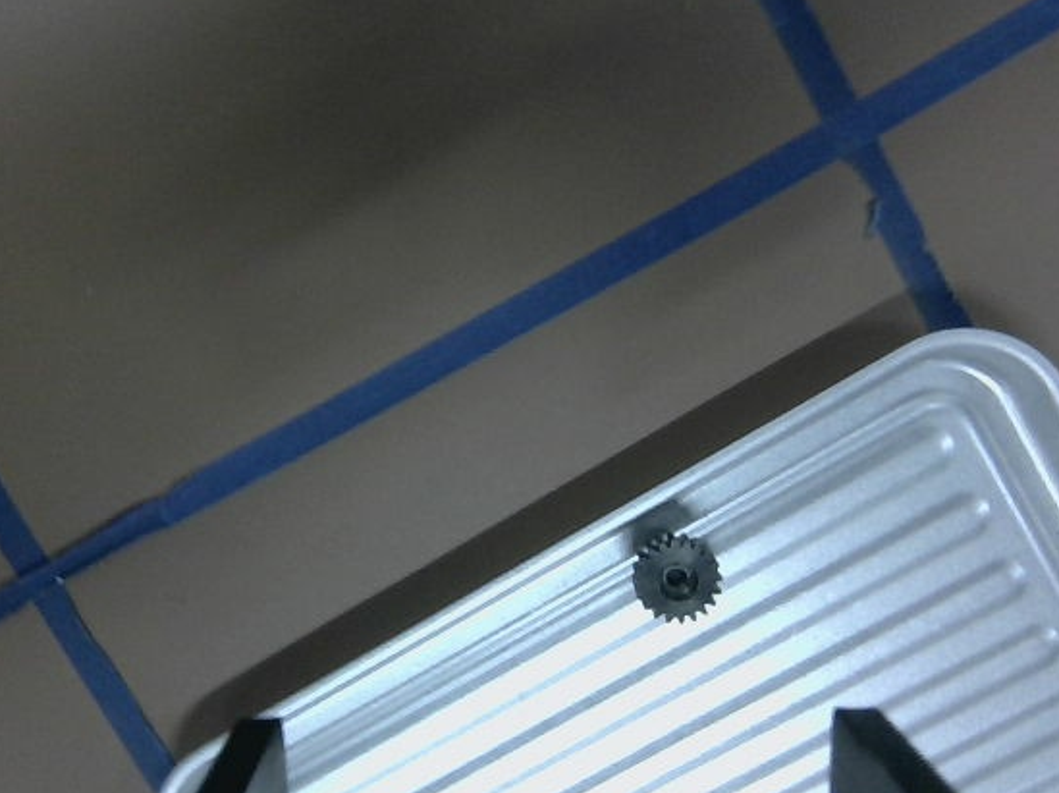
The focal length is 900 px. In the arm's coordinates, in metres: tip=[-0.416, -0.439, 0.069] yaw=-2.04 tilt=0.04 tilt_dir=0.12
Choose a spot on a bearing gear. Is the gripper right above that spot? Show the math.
Bearing gear: pixel (678, 579)
Where the gripper would land: (539, 611)
Offset right in the image ≈ 0.034 m
Offset up in the image ≈ 0.010 m
Image right, in the arm's axes = (cos(yaw), sin(yaw)) = (cos(-2.04), sin(-2.04)) = (-0.452, -0.892)
Image up, in the arm's axes = (-sin(yaw), cos(yaw)) = (0.892, -0.452)
Move = offset right × image right + offset up × image up = 0.034 × (-0.452, -0.892) + 0.010 × (0.892, -0.452) = (-0.006, -0.035) m
Target = tip + move = (-0.416, -0.439) + (-0.006, -0.035) = (-0.422, -0.474) m
Distance to move = √((-0.006)² + (-0.035)²) = 0.036 m
Lined up (within 0.02 m)? 0.036 ≥ 0.02, so no
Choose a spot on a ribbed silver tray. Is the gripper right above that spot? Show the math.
Ribbed silver tray: pixel (899, 531)
Where the gripper would land: (539, 611)
Offset right in the image ≈ 0.091 m
Offset up in the image ≈ 0.019 m
Image right, in the arm's axes = (cos(yaw), sin(yaw)) = (cos(-2.04), sin(-2.04)) = (-0.452, -0.892)
Image up, in the arm's axes = (-sin(yaw), cos(yaw)) = (0.892, -0.452)
Move = offset right × image right + offset up × image up = 0.091 × (-0.452, -0.892) + 0.019 × (0.892, -0.452) = (-0.024, -0.090) m
Target = tip + move = (-0.416, -0.439) + (-0.024, -0.090) = (-0.440, -0.529) m
Distance to move = √((-0.024)² + (-0.090)²) = 0.093 m
Lined up (within 0.02 m)? 0.093 ≥ 0.02, so no
